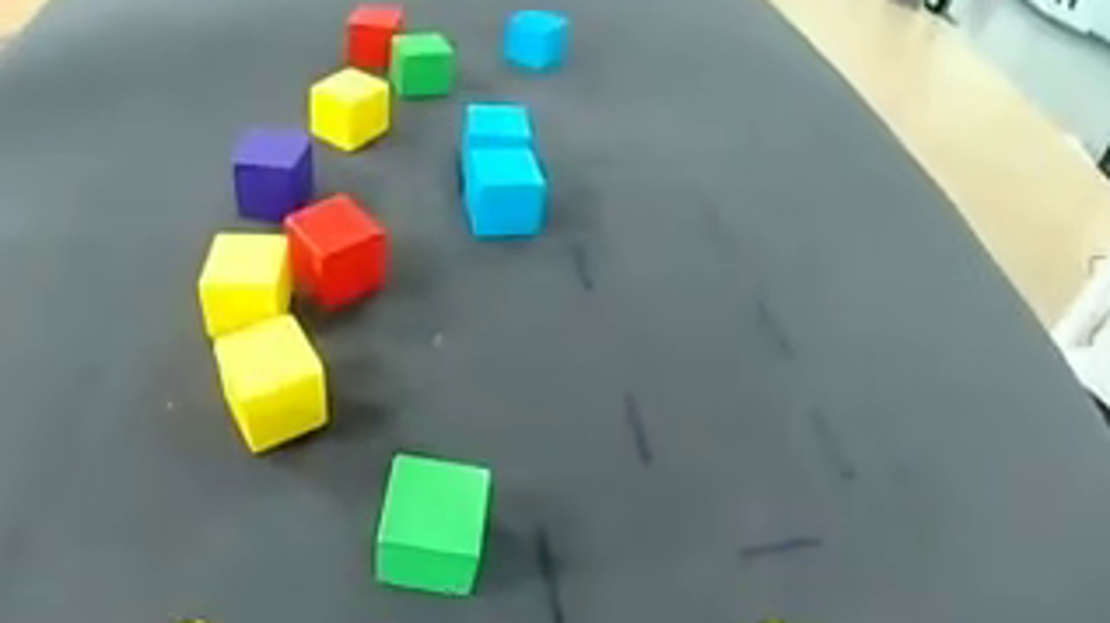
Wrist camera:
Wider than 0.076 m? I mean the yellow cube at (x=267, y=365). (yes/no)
No

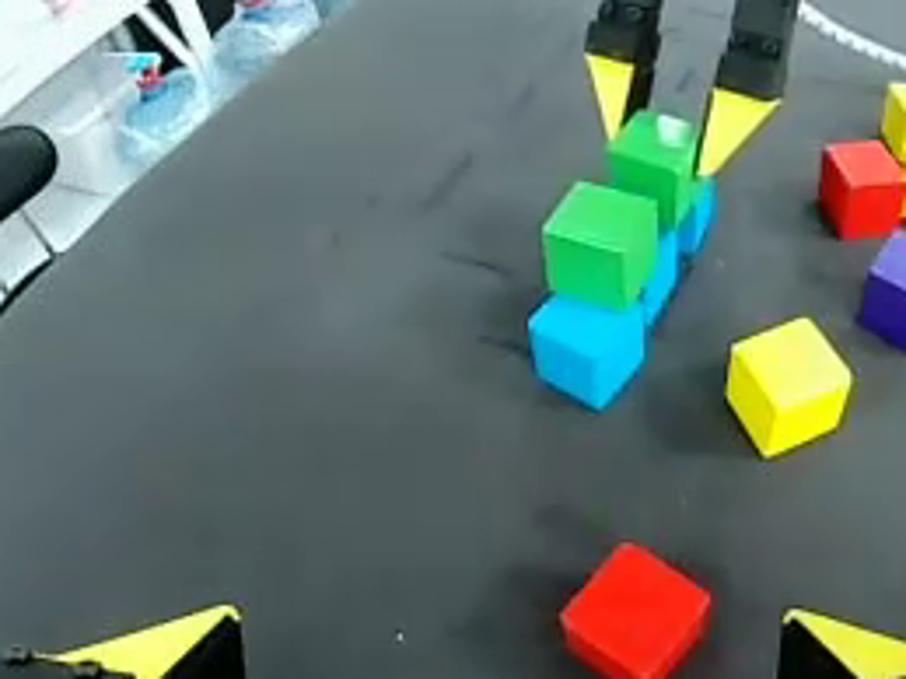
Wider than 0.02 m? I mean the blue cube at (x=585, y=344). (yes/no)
Yes

